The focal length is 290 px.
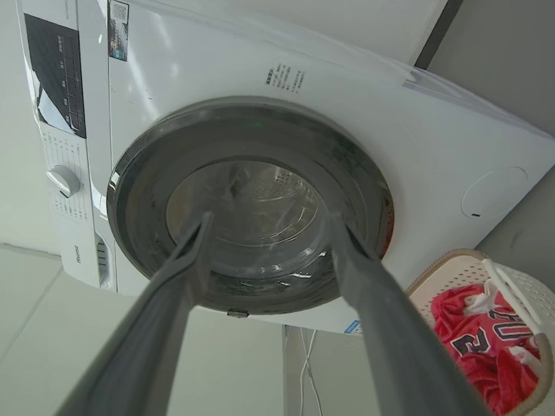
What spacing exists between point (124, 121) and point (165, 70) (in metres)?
0.106

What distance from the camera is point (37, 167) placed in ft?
3.798

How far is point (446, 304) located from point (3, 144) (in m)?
1.613

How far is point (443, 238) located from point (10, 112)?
148.6cm

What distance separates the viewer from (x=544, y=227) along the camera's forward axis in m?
0.493

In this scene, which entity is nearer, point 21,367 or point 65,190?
point 65,190

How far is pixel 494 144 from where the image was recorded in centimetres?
44.5

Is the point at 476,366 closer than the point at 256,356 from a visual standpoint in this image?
Yes

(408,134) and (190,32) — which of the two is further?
(408,134)

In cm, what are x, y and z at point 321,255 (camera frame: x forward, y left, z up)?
(58.6, -8.7, -9.7)

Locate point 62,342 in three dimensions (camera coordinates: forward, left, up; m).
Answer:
(1.071, 0.846, -0.532)

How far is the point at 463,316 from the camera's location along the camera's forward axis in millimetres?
515

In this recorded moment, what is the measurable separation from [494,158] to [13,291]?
1750mm

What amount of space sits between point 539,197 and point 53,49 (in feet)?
2.663

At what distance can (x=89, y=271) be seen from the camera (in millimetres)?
628

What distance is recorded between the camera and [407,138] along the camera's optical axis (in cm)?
43.4

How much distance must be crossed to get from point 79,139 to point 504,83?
0.862 meters

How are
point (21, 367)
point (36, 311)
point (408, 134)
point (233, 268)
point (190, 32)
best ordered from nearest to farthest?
point (190, 32), point (408, 134), point (233, 268), point (21, 367), point (36, 311)

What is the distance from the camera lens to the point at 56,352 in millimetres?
1034

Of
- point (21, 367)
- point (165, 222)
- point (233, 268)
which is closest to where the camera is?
point (165, 222)

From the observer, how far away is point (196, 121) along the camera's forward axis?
1.187 ft

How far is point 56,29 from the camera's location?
1.142 ft

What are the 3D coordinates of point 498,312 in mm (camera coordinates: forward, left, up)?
(462, -356, -169)
